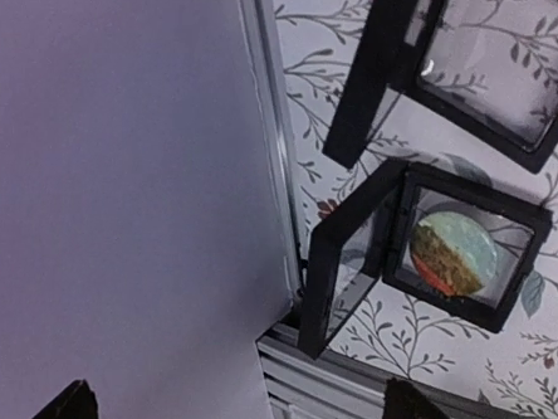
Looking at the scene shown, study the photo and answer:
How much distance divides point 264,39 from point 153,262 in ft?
0.508

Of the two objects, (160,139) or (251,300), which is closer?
(160,139)

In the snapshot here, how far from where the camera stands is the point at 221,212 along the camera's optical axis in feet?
0.924

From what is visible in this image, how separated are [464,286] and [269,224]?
0.552 ft

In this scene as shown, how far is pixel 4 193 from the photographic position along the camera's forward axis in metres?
0.165

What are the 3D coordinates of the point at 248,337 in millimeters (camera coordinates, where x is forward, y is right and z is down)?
(338, -24, 104)

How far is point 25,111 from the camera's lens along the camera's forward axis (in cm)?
16.5

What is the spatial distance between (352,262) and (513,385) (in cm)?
13.5

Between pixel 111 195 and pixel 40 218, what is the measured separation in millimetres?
41

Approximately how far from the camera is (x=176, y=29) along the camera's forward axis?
21.9 cm

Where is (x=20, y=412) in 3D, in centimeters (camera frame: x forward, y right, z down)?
(18.4, -13.6, 11.2)

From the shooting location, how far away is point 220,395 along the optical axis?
0.326m

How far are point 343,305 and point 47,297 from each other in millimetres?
145

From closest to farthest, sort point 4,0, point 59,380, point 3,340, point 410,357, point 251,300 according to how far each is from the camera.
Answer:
point 4,0 < point 3,340 < point 59,380 < point 410,357 < point 251,300

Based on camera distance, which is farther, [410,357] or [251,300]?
[251,300]

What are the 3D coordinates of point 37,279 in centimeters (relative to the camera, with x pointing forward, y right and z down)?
(18.5, -11.8, 3.6)

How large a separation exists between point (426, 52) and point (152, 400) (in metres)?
0.263

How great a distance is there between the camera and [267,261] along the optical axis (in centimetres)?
33.4

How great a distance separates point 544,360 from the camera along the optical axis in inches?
7.45

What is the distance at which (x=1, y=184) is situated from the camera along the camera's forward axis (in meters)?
0.163

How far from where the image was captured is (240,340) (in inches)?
13.03

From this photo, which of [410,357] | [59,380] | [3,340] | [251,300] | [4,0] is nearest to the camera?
[4,0]
